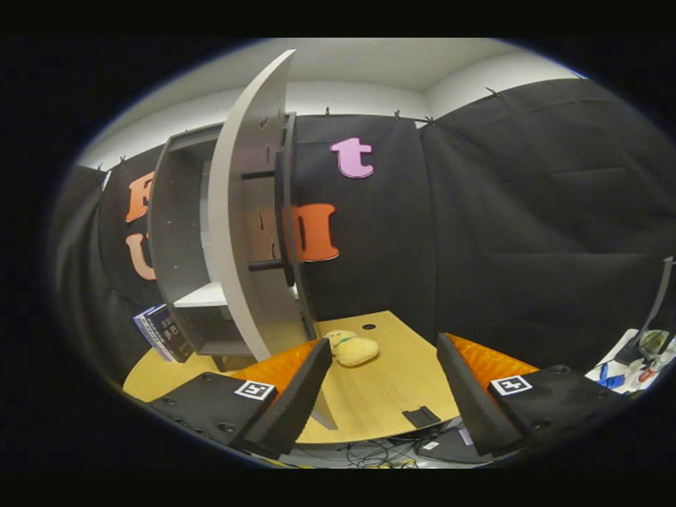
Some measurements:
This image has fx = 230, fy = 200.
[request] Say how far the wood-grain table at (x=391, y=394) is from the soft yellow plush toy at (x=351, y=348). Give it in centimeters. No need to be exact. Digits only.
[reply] 23
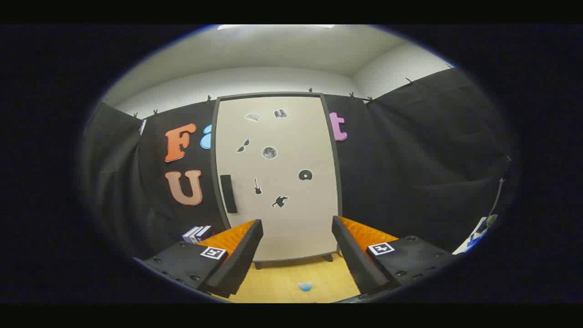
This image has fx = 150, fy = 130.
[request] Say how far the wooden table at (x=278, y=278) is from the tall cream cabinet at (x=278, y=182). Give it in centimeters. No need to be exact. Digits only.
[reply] 52
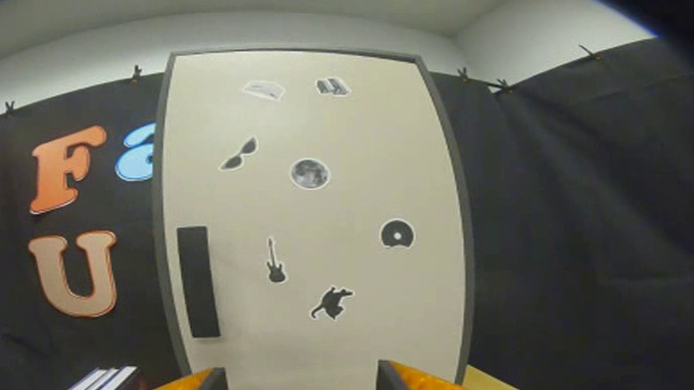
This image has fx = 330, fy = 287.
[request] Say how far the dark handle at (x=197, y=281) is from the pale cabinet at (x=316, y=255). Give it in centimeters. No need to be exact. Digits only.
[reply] 15
